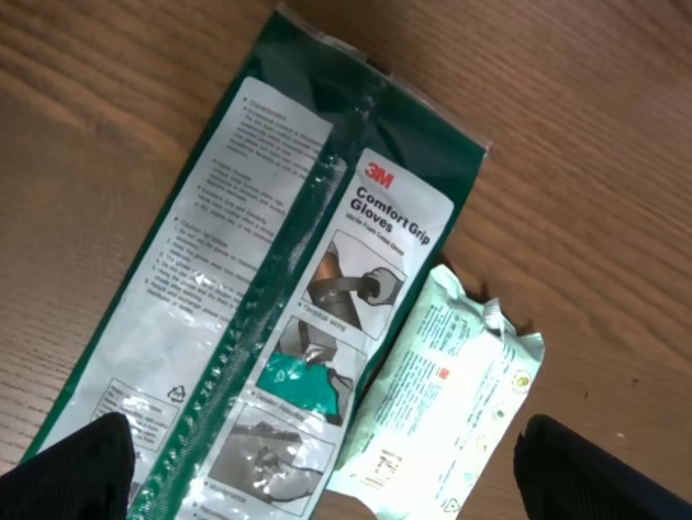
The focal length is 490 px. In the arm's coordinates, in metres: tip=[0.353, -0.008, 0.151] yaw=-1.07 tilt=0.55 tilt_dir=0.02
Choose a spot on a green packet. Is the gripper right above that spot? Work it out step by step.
Green packet: pixel (262, 302)
Where the gripper would land: (235, 343)
Offset right in the picture ≈ 0.012 m
Offset up in the picture ≈ 0.021 m
Picture right, in the arm's axes = (cos(yaw), sin(yaw)) = (cos(-1.07), sin(-1.07)) = (0.480, -0.877)
Picture up, in the arm's axes = (-sin(yaw), cos(yaw)) = (0.877, 0.480)
Move = offset right * picture right + offset up * picture up = 0.012 * (0.480, -0.877) + 0.021 * (0.877, 0.480) = (0.024, 0.000) m
Target = tip + move = (0.353, -0.008) + (0.024, 0.000) = (0.377, -0.008) m
Distance to move = sqrt(0.024^2 + 0.000^2) = 0.024 m
Lined up (within 0.02 m)? 0.024 >= 0.02, so no
